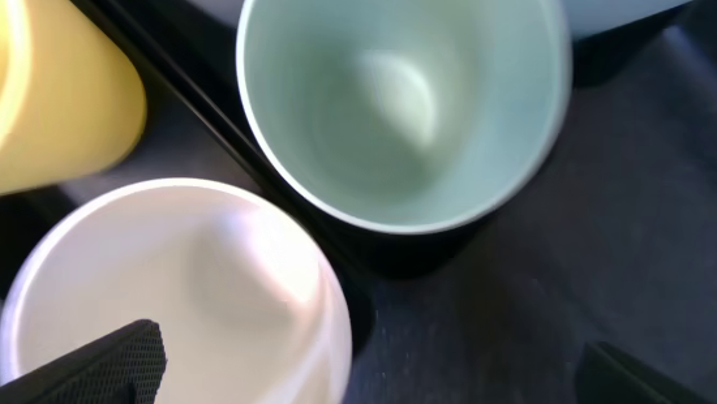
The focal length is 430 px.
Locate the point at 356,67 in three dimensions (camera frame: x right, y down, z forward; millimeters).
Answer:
(-1, -54, 172)

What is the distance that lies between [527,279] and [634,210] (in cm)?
5.7

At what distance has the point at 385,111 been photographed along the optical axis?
0.176 m

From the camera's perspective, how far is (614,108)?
0.179 metres

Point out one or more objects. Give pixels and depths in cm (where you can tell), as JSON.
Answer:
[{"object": "green cup", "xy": [403, 97], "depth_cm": 17.3}, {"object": "white cup", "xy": [163, 293]}]

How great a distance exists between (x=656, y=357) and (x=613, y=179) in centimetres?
9.0

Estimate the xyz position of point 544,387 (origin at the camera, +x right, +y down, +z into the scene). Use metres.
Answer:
(0.086, 0.086, 0.194)

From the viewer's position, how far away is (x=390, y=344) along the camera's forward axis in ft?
0.612

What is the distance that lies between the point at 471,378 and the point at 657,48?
0.165 m

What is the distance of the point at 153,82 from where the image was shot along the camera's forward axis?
17.3 centimetres

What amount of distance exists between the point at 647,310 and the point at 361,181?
0.480 ft

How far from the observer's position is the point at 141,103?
171 mm

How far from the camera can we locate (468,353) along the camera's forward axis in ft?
0.617

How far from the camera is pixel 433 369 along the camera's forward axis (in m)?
0.188

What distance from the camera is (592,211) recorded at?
0.184m
